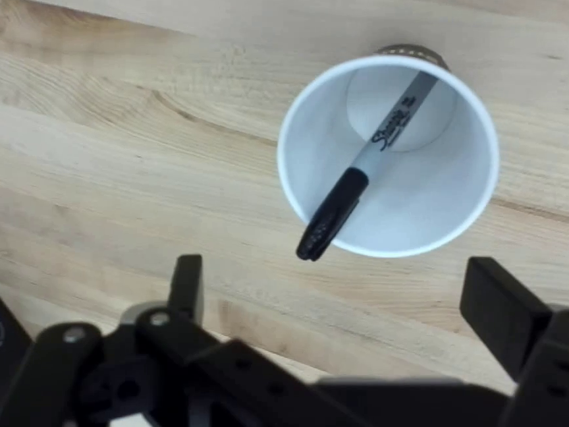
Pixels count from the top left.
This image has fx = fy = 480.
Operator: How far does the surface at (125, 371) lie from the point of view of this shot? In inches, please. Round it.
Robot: 4 inches
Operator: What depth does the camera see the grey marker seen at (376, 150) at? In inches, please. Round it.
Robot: 9 inches
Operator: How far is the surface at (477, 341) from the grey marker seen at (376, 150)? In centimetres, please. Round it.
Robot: 20 centimetres
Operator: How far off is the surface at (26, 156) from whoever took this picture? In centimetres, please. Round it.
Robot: 40 centimetres
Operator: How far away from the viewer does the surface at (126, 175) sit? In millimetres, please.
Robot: 384 millimetres
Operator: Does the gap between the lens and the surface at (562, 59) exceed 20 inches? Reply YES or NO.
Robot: NO
